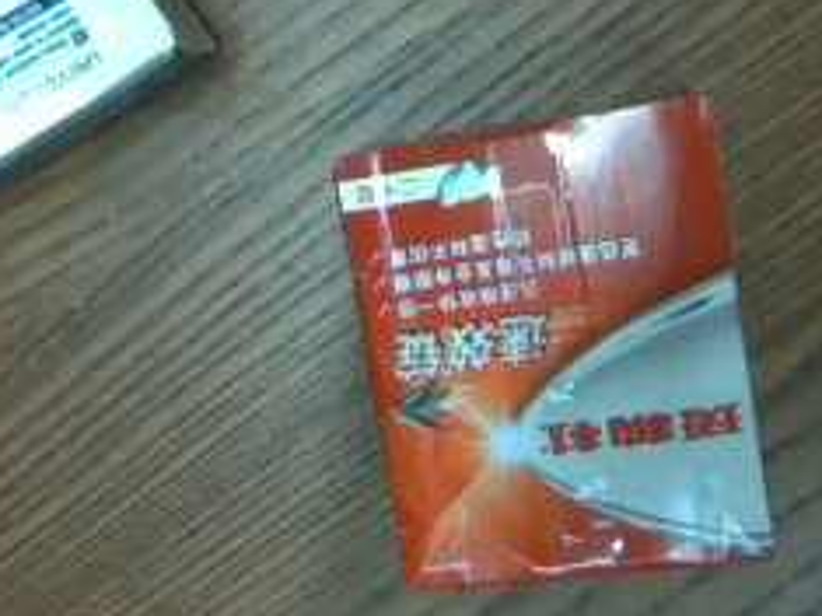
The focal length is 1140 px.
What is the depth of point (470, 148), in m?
0.214
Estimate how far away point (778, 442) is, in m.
0.237
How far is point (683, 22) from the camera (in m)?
0.235
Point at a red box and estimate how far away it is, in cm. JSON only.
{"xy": [540, 236], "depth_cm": 21.3}
